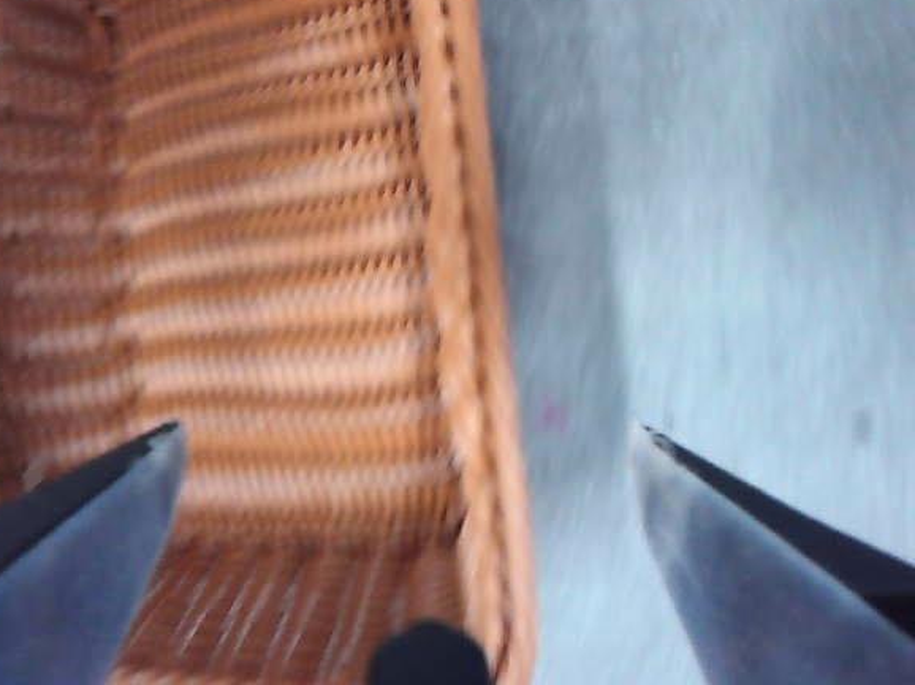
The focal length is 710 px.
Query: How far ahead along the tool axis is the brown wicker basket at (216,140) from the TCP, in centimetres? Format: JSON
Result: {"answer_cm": 15.4}
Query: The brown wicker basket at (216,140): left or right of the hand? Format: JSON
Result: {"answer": "left"}
